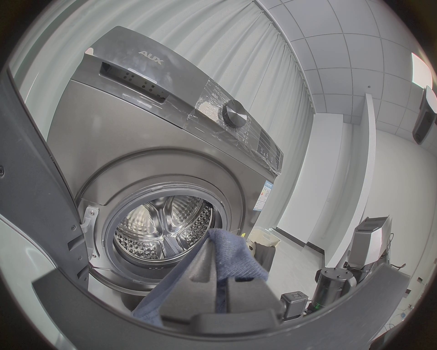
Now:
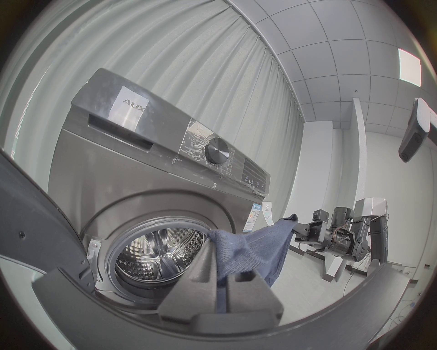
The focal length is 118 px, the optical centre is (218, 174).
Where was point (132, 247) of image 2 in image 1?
[135, 226]
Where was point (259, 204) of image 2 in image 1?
[271, 182]
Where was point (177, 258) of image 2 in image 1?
[181, 238]
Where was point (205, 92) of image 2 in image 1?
[216, 71]
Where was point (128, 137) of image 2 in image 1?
[141, 89]
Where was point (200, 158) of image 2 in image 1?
[217, 118]
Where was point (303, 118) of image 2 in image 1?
[313, 109]
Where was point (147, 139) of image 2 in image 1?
[162, 90]
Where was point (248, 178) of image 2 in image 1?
[263, 151]
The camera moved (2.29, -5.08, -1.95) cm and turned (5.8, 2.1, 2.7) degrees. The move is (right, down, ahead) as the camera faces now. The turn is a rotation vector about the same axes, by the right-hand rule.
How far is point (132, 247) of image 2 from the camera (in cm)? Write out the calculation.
In image 1: (135, 226)
Lens distortion: too large to triangulate
Estimated depth: about 42.2 cm
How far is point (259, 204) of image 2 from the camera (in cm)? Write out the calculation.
In image 1: (271, 182)
Lens distortion: small
With the camera's turn undone = (271, 182) rotated by (-5.8, -2.1, -2.7) degrees = (267, 191)
Parallax in y = 191 - 204 = -13 px
Pixels from centre = 191 - 174 = 17 px
Depth = (focal length * move down - pixels from centre * move ahead) / parallax = (118 * (-5.08) - 17 * (-1.95)) / (-13) = (-599.44 - (-33.15)) / (-13) = -566.29 / (-13) = 43.6 cm
